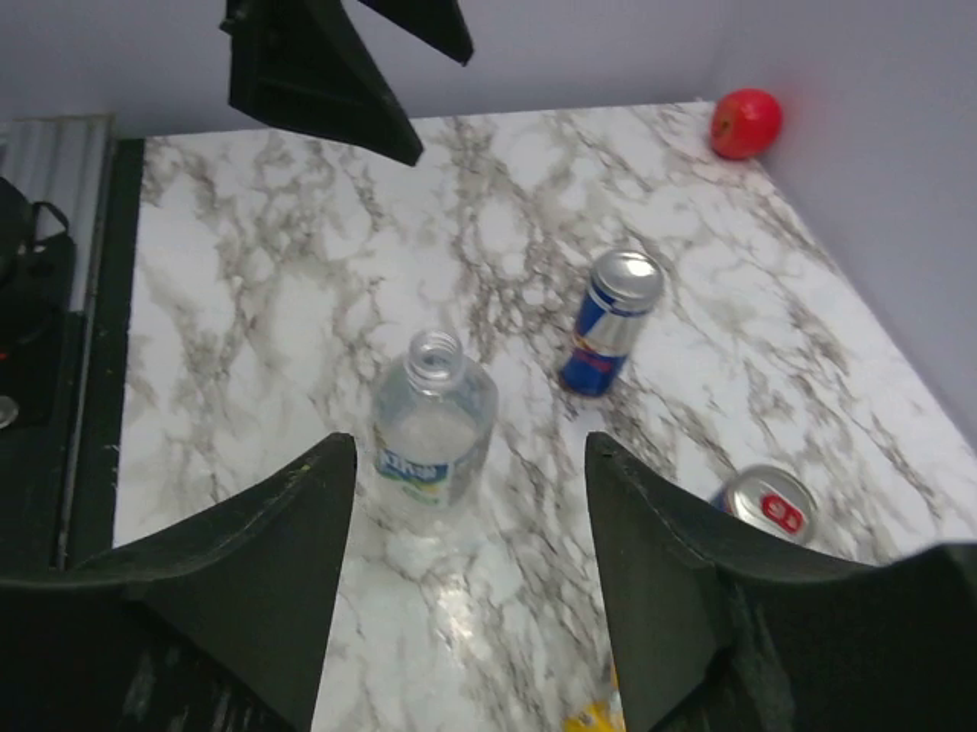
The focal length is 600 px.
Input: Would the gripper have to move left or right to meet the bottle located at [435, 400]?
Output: Left!
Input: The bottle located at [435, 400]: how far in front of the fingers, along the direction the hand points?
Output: It's 10.4 centimeters.
